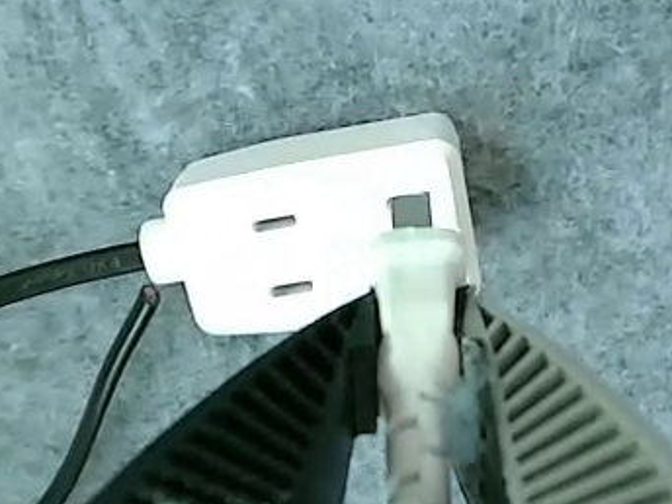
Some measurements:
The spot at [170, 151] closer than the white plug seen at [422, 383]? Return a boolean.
False
